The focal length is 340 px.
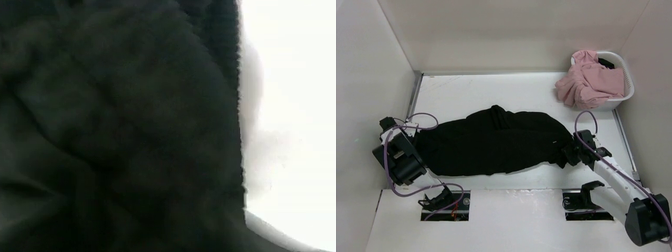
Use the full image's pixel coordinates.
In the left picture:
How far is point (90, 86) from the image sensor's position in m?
0.14

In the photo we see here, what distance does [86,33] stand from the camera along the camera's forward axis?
0.444 feet

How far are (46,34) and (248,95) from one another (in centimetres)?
8.5

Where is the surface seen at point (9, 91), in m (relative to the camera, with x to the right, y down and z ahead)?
(-0.067, -0.014, 0.142)

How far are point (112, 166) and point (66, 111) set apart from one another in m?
0.03

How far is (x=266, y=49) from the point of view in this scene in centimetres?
12.5

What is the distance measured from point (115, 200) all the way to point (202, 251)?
39 mm

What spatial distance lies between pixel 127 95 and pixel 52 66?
0.111 ft

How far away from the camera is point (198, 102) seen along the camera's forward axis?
0.13 meters

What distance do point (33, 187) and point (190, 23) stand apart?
0.299 ft

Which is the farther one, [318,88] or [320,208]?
[320,208]

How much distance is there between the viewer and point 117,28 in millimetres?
133

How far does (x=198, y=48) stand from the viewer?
0.13m

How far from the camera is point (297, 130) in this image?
0.14 meters

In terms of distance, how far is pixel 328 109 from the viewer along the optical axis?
4.97 inches

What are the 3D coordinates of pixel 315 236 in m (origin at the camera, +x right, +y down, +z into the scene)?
(0.068, 0.051, 0.156)

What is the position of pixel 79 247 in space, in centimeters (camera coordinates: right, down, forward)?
(-3.2, 4.5, 12.1)

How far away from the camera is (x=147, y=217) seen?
0.13 metres

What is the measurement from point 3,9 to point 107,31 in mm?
50
